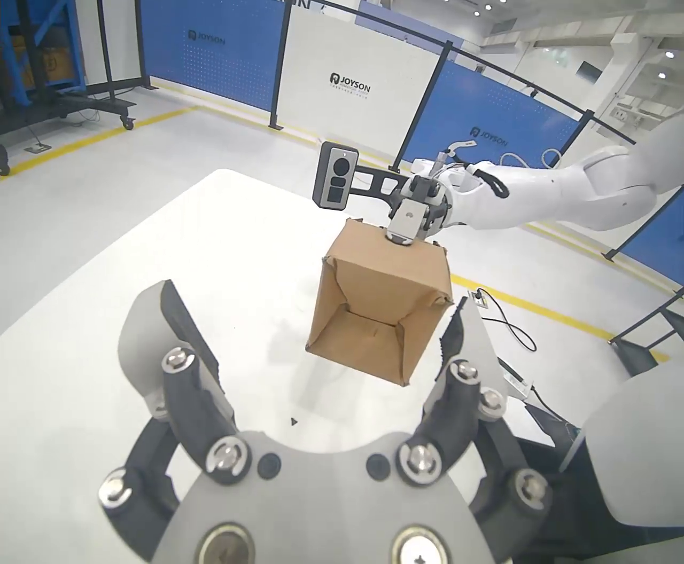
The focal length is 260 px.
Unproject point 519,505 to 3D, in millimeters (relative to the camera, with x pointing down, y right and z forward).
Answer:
(50, 44, 53)

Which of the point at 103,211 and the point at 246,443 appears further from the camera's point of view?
the point at 103,211

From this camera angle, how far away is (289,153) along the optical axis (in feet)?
7.974

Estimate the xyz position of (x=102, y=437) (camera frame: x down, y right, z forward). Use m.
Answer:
(0.137, -0.204, 0.216)

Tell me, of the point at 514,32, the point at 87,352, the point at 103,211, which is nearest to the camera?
the point at 87,352

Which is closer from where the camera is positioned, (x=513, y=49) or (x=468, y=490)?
(x=468, y=490)

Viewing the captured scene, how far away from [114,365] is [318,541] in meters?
0.314

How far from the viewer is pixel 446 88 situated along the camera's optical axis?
2244 mm

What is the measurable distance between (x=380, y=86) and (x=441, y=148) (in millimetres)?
859

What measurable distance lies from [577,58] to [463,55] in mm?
2949

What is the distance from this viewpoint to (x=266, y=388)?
298 mm

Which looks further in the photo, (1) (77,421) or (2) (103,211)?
(2) (103,211)

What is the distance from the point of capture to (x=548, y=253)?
8.060ft

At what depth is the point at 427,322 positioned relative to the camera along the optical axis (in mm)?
156

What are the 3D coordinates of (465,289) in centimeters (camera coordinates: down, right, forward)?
(1.6, 92.2, 167.8)

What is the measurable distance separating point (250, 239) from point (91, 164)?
1.775 meters

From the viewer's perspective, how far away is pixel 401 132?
8.464 ft

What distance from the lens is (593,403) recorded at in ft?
4.135

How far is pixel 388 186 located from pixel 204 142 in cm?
236.7

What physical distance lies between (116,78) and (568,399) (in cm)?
444.8

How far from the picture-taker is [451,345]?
103 mm

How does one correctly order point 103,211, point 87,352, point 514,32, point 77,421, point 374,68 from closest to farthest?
point 77,421 < point 87,352 < point 103,211 < point 374,68 < point 514,32

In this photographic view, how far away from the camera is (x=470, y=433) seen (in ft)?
0.210
